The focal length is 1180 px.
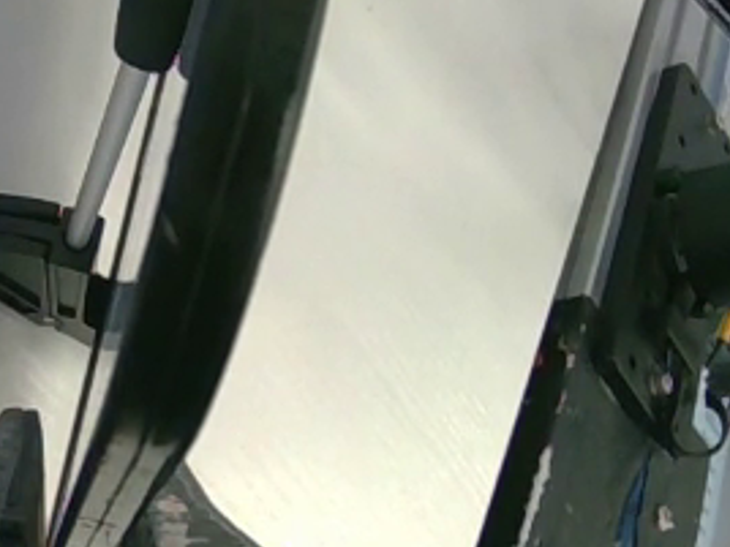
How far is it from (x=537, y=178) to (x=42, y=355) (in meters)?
0.273

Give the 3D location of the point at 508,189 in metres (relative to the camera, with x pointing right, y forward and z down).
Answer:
(0.051, 0.478, -0.032)

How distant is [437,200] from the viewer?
0.434 metres

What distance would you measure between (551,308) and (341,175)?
13.2 cm

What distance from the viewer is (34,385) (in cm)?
27.0

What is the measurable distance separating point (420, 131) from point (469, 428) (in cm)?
10.6

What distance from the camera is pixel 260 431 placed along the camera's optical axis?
1.100 ft

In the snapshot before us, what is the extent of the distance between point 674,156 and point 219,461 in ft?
1.062

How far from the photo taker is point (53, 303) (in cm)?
26.9

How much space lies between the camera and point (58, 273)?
0.871 feet

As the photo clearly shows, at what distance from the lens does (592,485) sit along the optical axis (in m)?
0.475

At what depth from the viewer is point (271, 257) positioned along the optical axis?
0.355 meters

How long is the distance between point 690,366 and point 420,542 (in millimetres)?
209

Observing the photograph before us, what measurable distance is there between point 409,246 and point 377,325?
0.122ft

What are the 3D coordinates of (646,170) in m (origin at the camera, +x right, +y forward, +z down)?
(0.118, 0.553, -0.045)

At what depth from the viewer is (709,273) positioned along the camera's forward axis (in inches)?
21.70

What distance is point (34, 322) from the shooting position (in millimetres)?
273

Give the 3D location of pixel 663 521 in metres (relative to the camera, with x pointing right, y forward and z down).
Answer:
(0.115, 0.511, 0.100)
